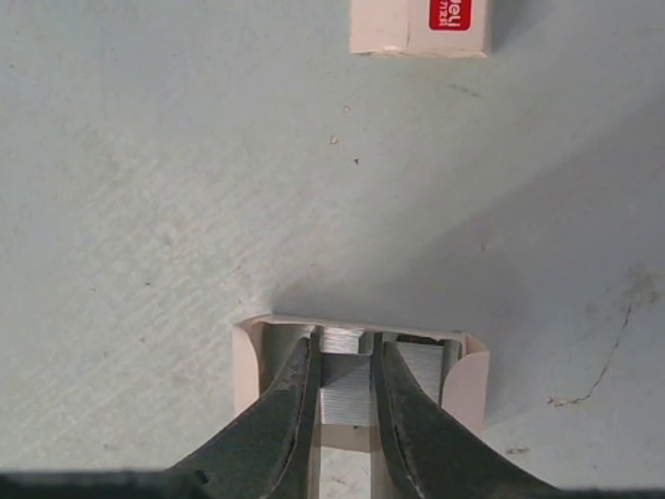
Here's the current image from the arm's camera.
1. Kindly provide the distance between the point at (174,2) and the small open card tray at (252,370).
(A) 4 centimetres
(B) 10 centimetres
(B)
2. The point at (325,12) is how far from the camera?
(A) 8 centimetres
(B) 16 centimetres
(B)
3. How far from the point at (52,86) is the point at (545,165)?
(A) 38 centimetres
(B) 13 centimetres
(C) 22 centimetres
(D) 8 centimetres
(B)
